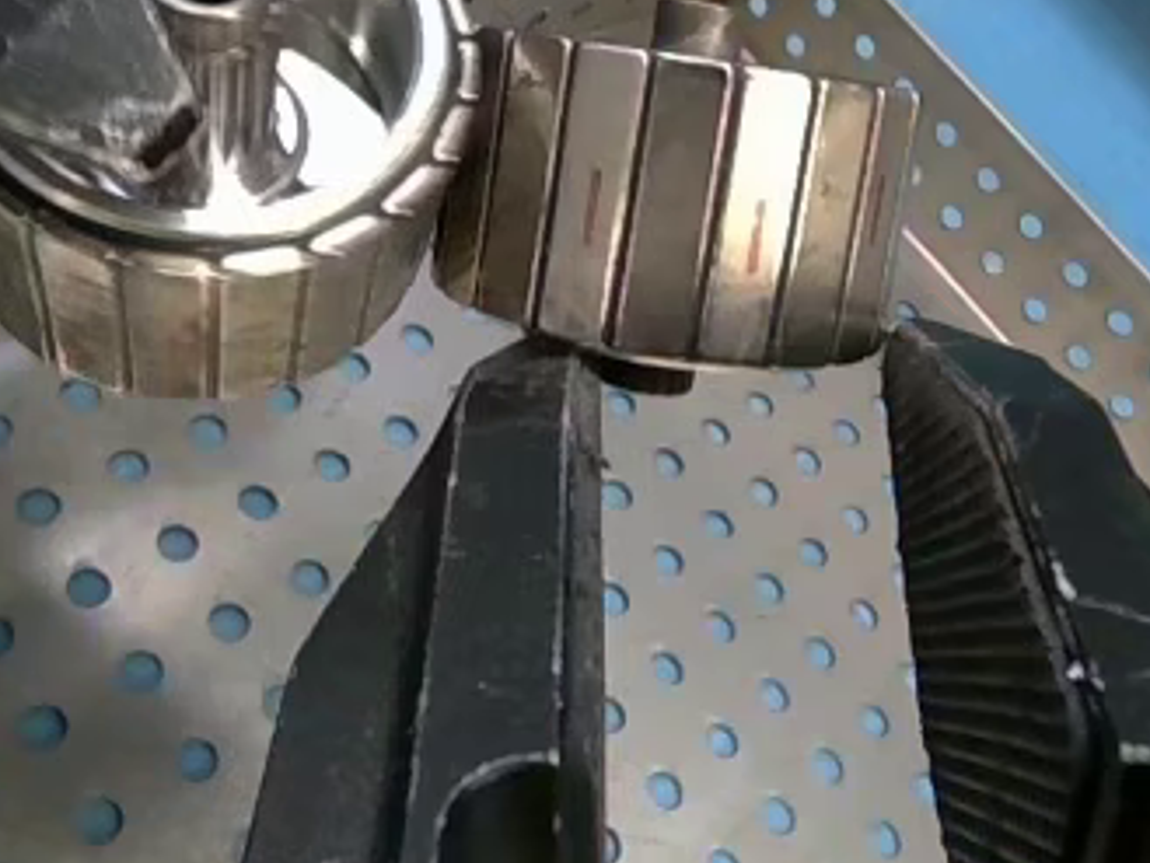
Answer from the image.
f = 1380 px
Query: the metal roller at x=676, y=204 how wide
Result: The width of the metal roller at x=676, y=204 is 0.032 m.
